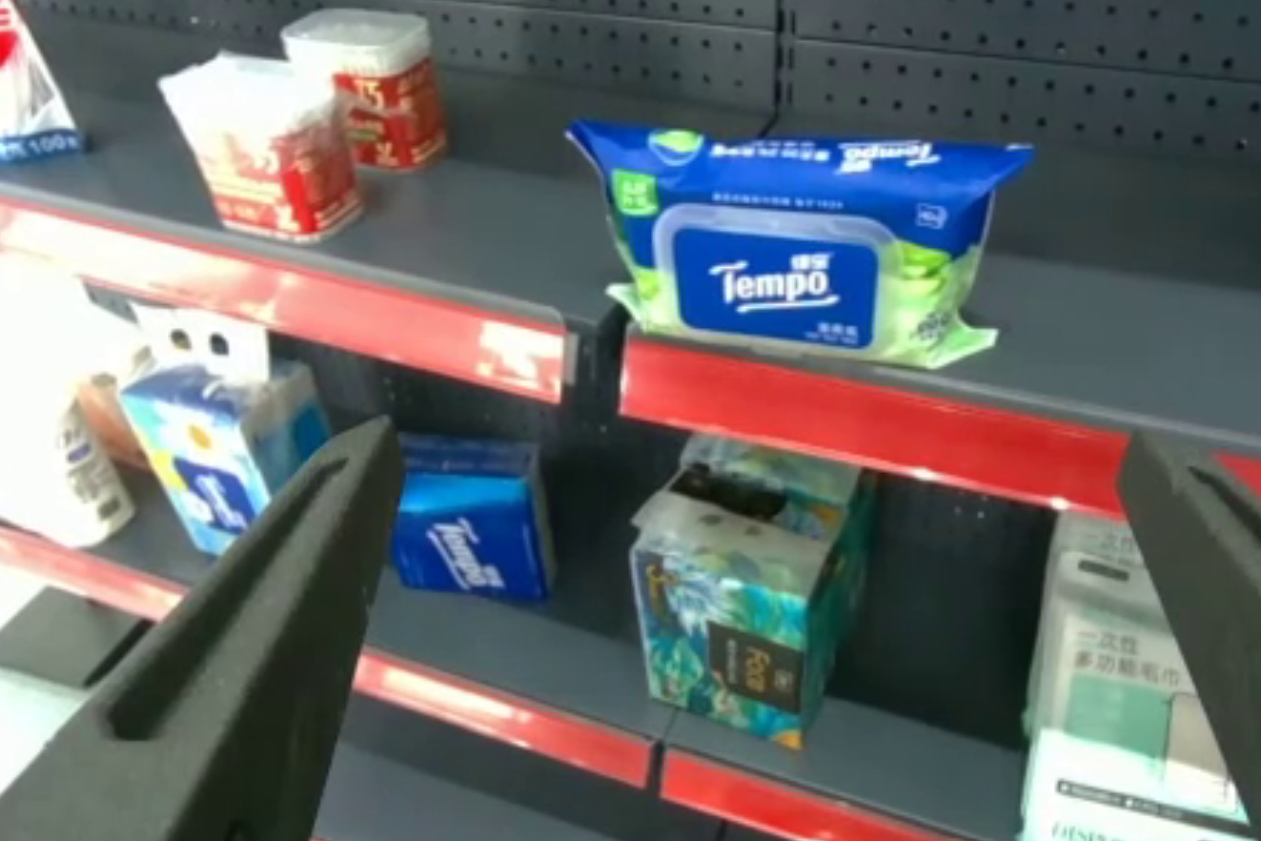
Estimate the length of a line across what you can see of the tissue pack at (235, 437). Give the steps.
Real size ≈ 14.7 cm
Opposite edges: (159, 476), (315, 398)
Size in pixels = √((315 - 159)² + (476 - 398)²) = 174 px
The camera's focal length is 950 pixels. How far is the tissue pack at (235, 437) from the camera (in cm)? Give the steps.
Depth = focal length · real size / size in pixels = 950 · 14.7 / 174 = 80.3 cm
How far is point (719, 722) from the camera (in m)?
0.747
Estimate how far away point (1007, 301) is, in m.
0.499
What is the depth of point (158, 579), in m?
0.847
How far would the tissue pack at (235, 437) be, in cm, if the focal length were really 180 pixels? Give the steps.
Depth = focal length · real size / size in pixels = 180 · 14.7 / 174 = 15.2 cm
